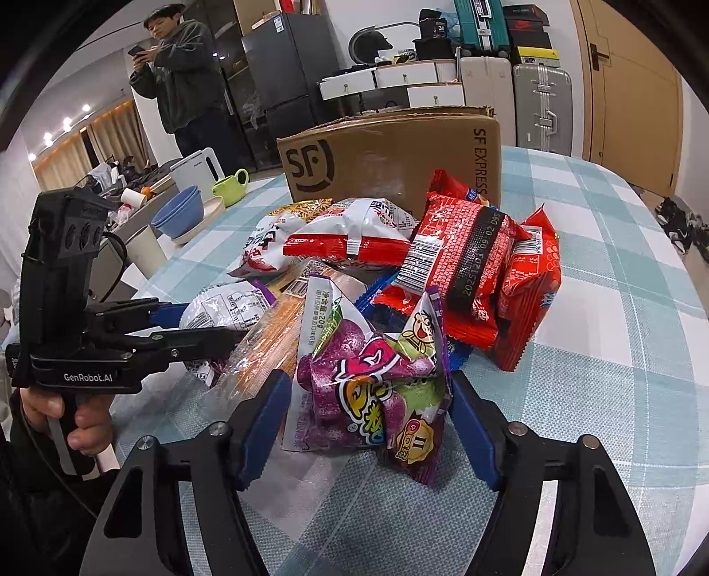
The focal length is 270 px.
Is it the case that the spot at pixel (427,133) is closer to the camera than the spot at pixel (490,335)? no
Okay, the spot at pixel (428,521) versus the spot at pixel (448,151): which one's closer to the camera? the spot at pixel (428,521)
The spot at pixel (435,242) closer than 9 cm to the lens? no
Is the spot at pixel (175,153) out past 150 cm from the camera? yes
Estimate how far from the lens the spot at pixel (537,391) is. I need it in cm. approx. 13.7 cm
Estimate, in the real 3D scene, the distance from the spot at pixel (175,153) to the spot at pixel (435,242). I need it in cm. approx. 408.1 cm
